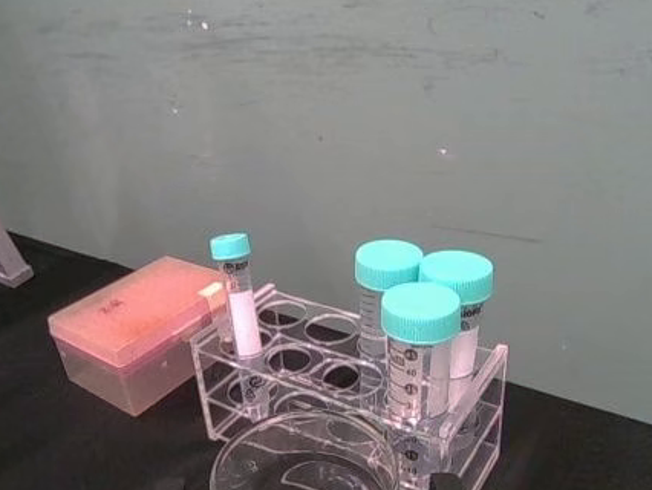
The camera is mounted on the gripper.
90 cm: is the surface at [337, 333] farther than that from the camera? no
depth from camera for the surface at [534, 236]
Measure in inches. approximately 25.7 in
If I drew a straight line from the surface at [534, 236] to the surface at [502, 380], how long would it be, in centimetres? approximately 36.0 cm
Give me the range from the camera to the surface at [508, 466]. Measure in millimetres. approximately 337 mm
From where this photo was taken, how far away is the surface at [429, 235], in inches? approximately 28.3 in
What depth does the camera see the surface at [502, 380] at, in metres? approximately 0.325 m
